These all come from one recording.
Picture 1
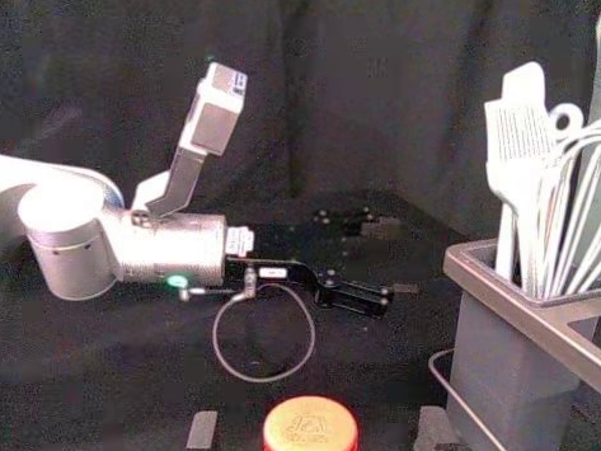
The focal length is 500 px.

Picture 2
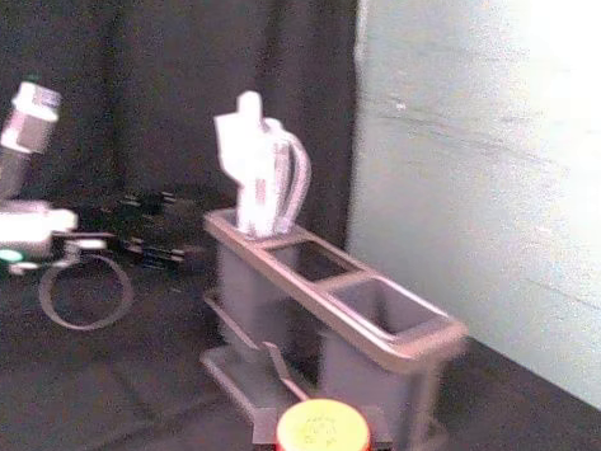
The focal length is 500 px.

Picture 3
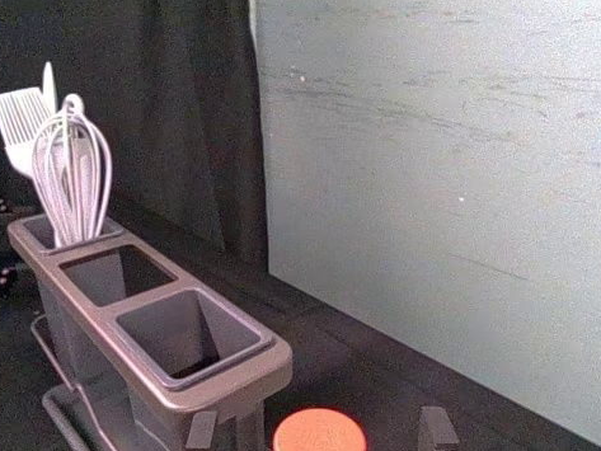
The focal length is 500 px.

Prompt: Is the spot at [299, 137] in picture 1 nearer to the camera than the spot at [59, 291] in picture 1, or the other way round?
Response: Going with the spot at [59, 291] in picture 1.

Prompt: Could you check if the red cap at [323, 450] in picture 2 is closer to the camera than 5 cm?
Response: no

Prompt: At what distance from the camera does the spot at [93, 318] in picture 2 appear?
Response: The camera is 55.7 cm from the spot at [93, 318] in picture 2.

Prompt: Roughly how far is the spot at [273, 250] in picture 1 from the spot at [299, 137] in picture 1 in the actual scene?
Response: It's about 47.6 cm.

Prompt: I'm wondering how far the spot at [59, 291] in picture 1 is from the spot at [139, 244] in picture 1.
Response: It's about 7.8 cm.

